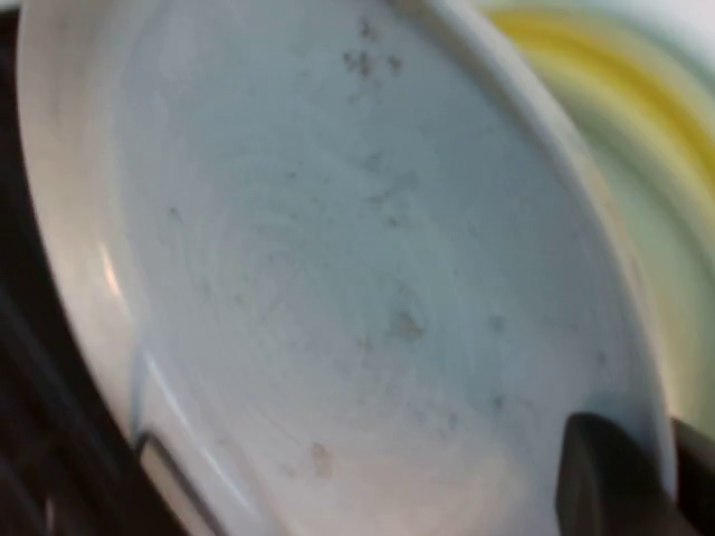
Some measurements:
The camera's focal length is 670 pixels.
Along the viewing direction, how far away is point <76, 283>? 8.9 inches
Estimate the distance between the camera and point <678, 498>. 3.8 inches
How far into the scene is point <588, 421>, counting from the camera? 4.3 inches
For the log: distance between point <73, 432> and point <678, 498>? 10.1 inches
What's the front-to-back distance from point <651, 446> to point <73, 432>, relative to the camera? 7.3 inches
Along the viewing direction, how far away is point <18, 439>? 11.1 inches
distance point <651, 446> and point <593, 455> 0.5 inches
